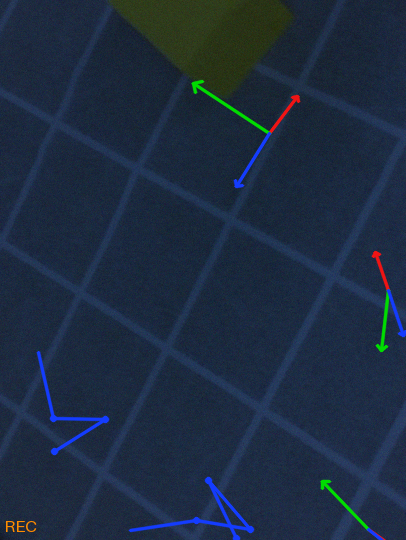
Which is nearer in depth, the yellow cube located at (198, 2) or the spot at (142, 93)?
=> The yellow cube located at (198, 2), by the look of it.
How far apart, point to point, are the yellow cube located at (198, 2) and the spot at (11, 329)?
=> About 13.7 cm apart.
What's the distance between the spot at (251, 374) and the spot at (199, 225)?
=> It comes to 5.3 cm.
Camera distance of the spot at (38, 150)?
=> About 30.4 cm from the camera.
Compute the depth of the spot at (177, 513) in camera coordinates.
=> About 27.0 cm.
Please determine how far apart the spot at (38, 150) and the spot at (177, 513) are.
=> roughly 13.8 cm
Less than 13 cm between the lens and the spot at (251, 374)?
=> Nope
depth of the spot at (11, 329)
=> 30.4 cm or so.
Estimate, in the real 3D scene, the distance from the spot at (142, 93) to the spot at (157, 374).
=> It comes to 9.7 cm.
